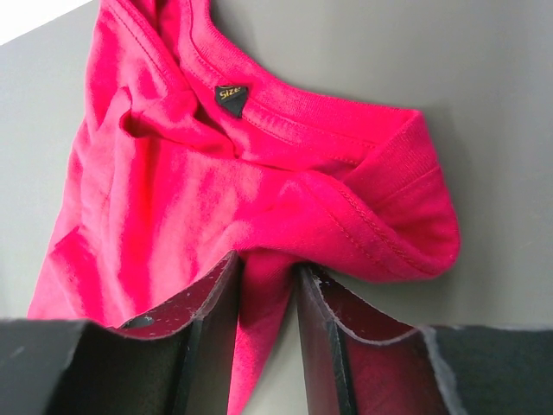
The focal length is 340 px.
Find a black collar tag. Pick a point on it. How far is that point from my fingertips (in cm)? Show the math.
Where the fingertips would meet: at (267, 256), depth ≈ 14.9 cm
Black collar tag: at (230, 95), depth ≈ 14.3 cm
Forward = object depth − fingertip depth = 14.3 − 14.9 = -0.6 cm
Right of the fingertips ≈ -1.6 cm
Down from the fingertips ≈ -6.9 cm
Distance = √(forward² + right² + down²) = √((-0.6)² + (-1.6)² + (-6.9)²) = 7.1 cm
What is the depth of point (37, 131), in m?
0.264
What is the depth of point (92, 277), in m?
0.209
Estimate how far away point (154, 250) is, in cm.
17.6
